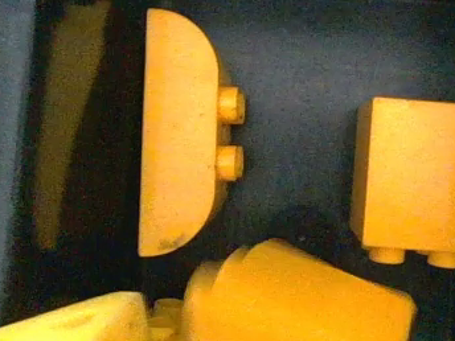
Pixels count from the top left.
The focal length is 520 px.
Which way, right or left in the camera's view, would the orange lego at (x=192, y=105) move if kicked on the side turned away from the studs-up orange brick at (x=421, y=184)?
right
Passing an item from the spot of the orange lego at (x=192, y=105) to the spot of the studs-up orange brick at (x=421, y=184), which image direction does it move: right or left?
right
